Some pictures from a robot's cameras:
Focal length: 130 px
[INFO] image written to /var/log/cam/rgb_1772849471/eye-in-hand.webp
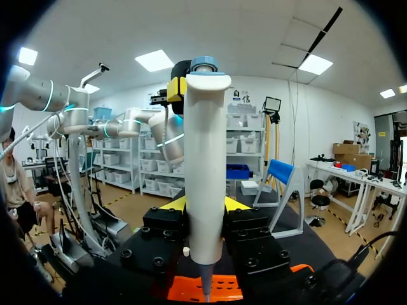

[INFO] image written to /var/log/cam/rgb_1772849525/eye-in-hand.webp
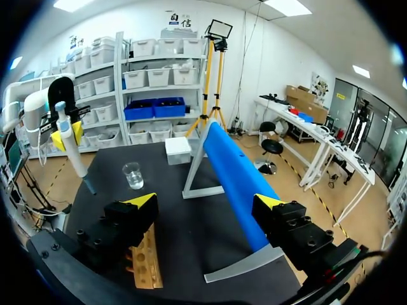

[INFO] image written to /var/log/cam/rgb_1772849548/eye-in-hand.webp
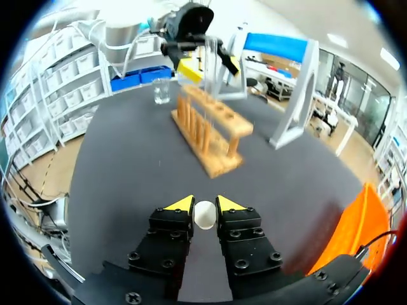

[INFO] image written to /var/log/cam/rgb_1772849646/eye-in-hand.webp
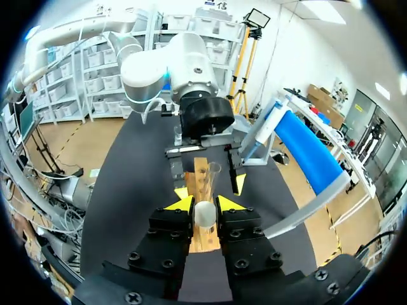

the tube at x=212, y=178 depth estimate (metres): 0.21
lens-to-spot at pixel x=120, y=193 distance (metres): 0.33
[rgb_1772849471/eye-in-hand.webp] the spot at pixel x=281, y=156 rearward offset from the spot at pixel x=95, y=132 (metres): 1.77
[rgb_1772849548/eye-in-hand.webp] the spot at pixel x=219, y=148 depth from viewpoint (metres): 0.26
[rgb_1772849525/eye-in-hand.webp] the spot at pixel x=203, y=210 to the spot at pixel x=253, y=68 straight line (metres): 2.68
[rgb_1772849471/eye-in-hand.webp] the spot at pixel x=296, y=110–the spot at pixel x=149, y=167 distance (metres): 3.35
